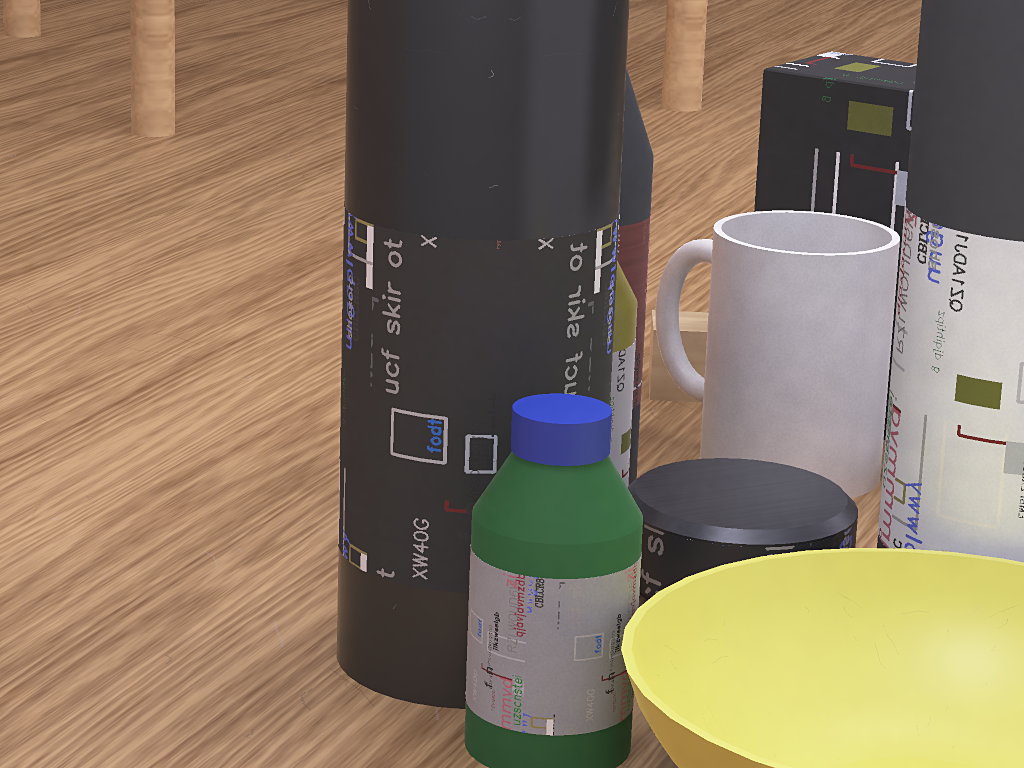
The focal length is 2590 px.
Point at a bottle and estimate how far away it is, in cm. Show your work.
Location: (552, 595)
Opposite edges: (469, 578), (639, 584)
Size in pixels = sqrt((639 - 469)^2 + (584 - 578)^2) = 170 px
Real size ≈ 5.1 cm
Depth = focal length * real size / size in pixels = 2590 * 5.1 / 170 = 77.7 cm
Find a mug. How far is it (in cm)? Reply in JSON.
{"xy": [790, 340], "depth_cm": 101.4}
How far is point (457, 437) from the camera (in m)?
0.805
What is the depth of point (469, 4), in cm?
76.6
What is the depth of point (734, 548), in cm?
89.8
